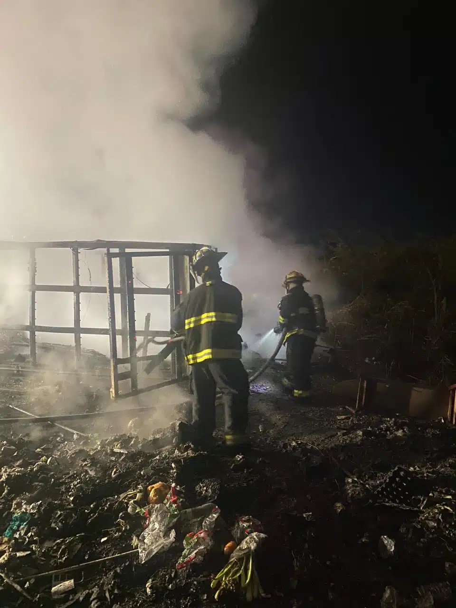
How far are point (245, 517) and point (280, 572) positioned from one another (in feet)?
1.52

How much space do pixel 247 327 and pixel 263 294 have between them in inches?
61.6

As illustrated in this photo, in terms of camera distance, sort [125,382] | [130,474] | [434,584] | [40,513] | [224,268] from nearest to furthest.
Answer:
[434,584] < [40,513] < [130,474] < [125,382] < [224,268]

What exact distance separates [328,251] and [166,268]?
9080mm

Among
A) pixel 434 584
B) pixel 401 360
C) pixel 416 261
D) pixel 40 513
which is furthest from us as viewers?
pixel 416 261

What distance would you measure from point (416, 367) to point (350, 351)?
1818mm

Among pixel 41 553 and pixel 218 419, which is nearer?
pixel 41 553

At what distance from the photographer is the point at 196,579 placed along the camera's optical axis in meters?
2.26

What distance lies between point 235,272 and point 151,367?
11.5 m

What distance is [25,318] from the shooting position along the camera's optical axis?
9367mm

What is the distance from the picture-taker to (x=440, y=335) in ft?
31.9

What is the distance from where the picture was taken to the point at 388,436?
458cm

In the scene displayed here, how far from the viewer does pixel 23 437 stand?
14.6 ft

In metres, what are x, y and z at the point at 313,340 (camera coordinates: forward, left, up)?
(6.52, -1.51, -0.65)

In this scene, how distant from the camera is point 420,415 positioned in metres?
5.92

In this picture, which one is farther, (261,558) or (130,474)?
(130,474)

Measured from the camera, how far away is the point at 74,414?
5.31 meters

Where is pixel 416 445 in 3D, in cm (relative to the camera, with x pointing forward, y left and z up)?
(432, -219, -165)

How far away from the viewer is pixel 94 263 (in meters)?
10.1

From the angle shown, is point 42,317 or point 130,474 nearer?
point 130,474

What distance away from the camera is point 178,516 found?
2.72 m

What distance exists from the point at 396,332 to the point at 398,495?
8607 mm

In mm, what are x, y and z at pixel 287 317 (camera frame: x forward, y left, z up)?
(6605, -1051, -241)
